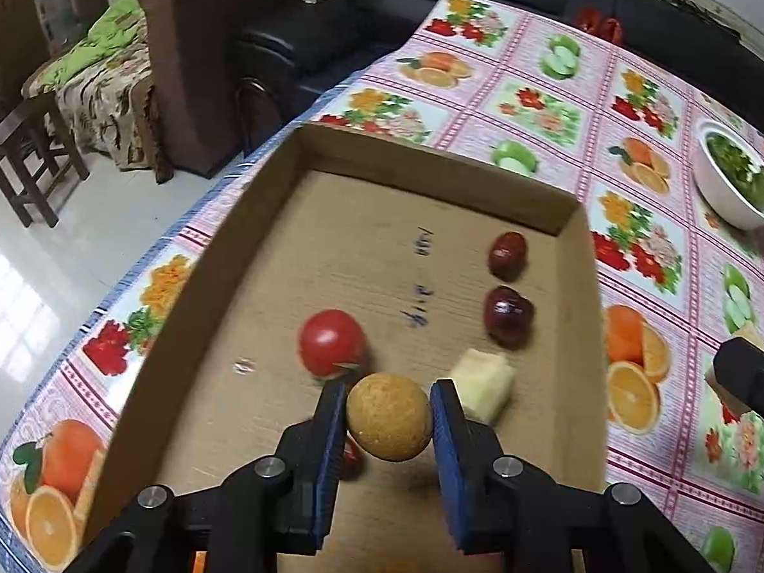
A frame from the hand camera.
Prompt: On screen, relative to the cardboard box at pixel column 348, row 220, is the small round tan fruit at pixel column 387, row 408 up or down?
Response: Down.

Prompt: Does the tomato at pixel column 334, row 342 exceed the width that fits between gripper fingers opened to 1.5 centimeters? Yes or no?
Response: Yes.

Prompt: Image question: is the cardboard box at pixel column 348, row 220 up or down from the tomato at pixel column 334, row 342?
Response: Up.

